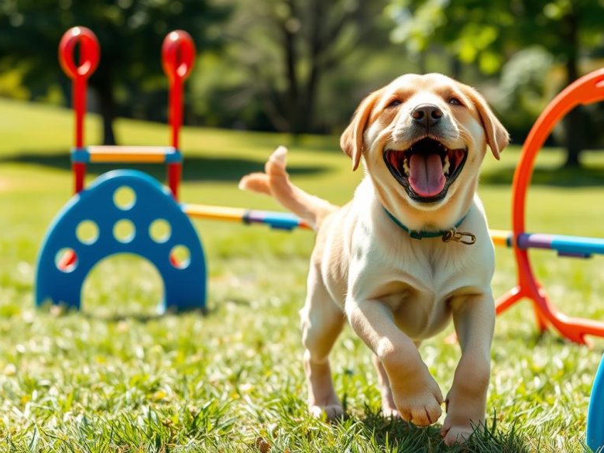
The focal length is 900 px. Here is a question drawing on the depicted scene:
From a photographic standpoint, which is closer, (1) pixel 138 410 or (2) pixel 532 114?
(1) pixel 138 410

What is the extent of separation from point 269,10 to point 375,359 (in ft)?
109

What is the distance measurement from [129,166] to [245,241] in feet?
56.7

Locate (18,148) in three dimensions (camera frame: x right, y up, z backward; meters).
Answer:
(-9.24, 2.55, -29.71)

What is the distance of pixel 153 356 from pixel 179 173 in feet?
6.66

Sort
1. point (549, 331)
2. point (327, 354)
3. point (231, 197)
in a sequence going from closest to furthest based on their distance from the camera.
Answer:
point (327, 354) → point (549, 331) → point (231, 197)

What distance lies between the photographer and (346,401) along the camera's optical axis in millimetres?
3654

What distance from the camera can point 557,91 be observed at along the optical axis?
27.9m

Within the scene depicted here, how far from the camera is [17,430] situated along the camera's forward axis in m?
3.33

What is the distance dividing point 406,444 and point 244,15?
112 ft

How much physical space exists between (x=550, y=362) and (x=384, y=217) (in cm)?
160

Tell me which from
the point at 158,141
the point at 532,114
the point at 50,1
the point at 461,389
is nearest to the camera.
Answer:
the point at 461,389

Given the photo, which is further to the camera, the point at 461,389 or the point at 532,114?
the point at 532,114

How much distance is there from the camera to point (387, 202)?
308cm

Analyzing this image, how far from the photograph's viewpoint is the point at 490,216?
13344 mm

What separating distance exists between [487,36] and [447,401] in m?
20.0

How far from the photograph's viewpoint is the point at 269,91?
42190mm

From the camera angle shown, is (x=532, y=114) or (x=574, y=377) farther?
(x=532, y=114)

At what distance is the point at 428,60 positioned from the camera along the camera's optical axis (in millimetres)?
42589

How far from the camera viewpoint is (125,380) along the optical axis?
13.2 ft

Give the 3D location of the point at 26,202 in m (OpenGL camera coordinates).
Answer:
(-4.79, 0.42, -15.86)

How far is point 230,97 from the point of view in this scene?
145 ft

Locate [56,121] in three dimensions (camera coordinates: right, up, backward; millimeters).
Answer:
(-9604, 4099, -35711)
